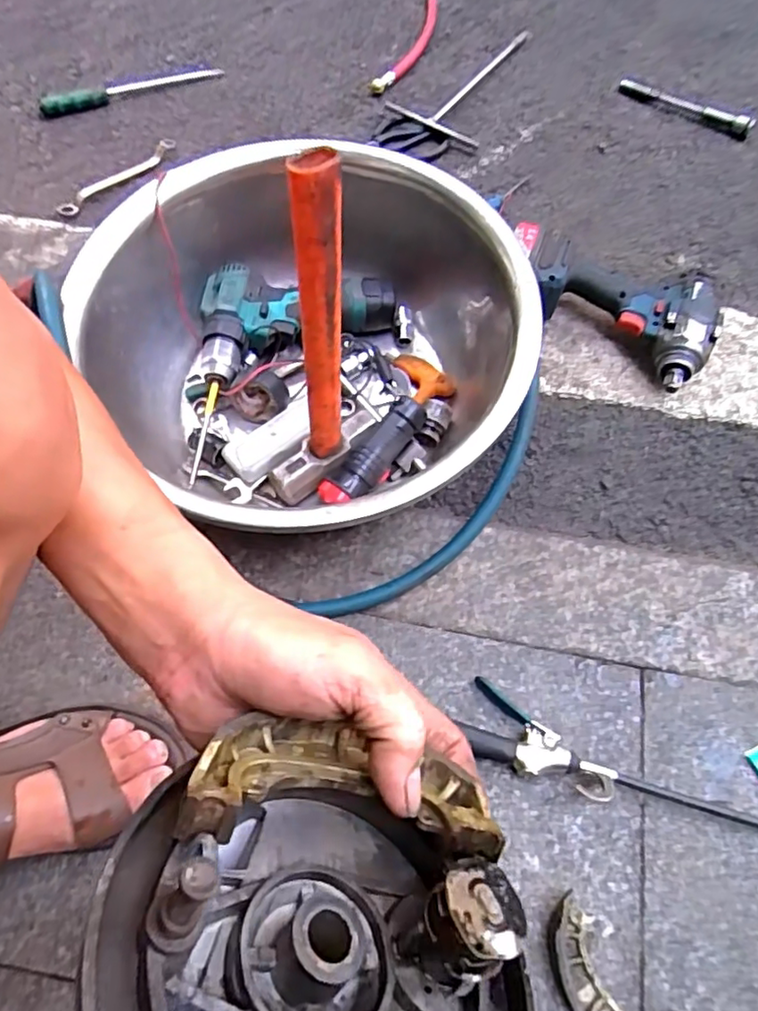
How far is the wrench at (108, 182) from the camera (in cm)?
81.1
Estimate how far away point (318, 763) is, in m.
0.21
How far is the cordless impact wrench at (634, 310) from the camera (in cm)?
67.4
